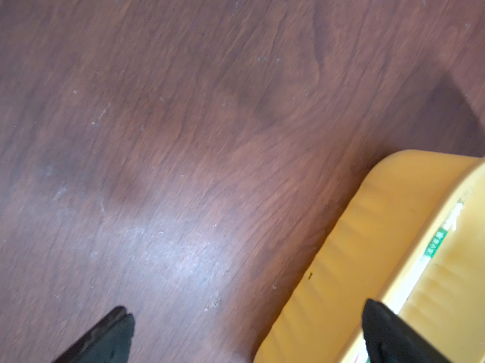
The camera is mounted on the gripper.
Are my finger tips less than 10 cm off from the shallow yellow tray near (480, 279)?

No

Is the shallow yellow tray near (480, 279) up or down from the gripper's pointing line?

Down

